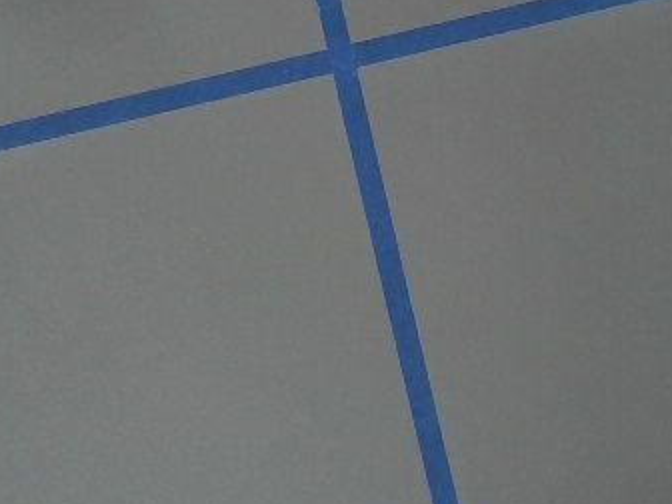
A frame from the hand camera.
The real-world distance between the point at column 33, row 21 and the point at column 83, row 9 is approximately 2 centimeters.
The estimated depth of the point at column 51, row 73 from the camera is 39 centimeters.
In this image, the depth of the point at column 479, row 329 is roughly 38 centimeters.
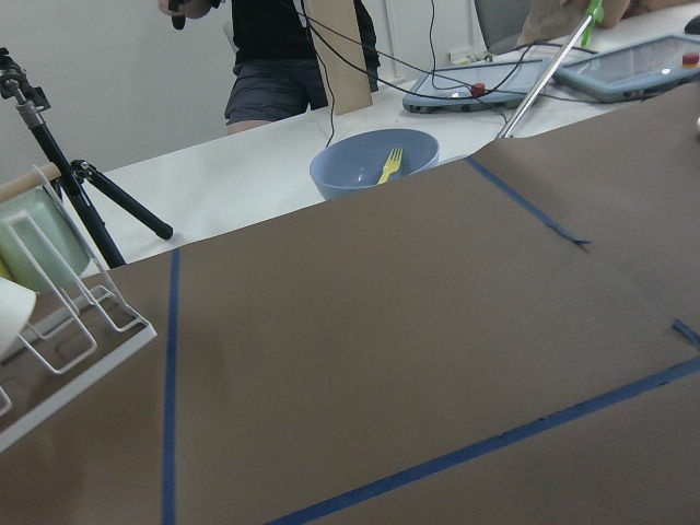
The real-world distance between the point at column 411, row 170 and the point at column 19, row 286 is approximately 57 centimeters.
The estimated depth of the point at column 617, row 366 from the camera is 37 centimeters.
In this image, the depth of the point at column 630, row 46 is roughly 108 centimeters.
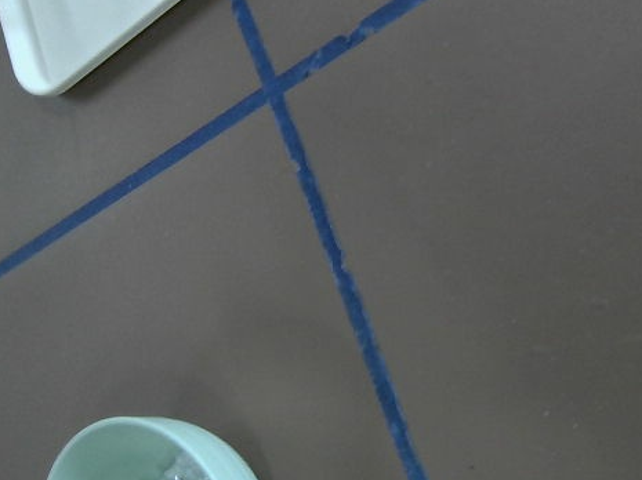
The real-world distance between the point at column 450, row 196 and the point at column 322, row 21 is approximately 12 centimeters.
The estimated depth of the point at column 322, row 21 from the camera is 33 centimeters.
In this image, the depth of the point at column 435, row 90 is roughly 30 centimeters.
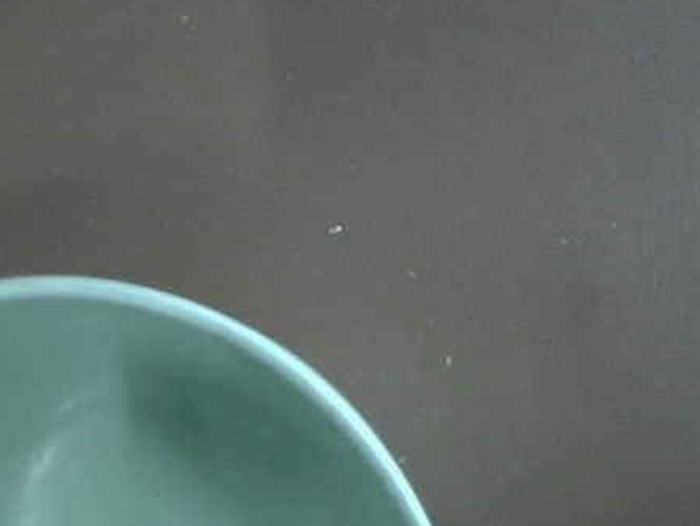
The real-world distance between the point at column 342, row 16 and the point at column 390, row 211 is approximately 5 centimeters.
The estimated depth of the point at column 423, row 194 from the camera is 17 centimeters.
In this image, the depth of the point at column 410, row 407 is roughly 17 centimeters.
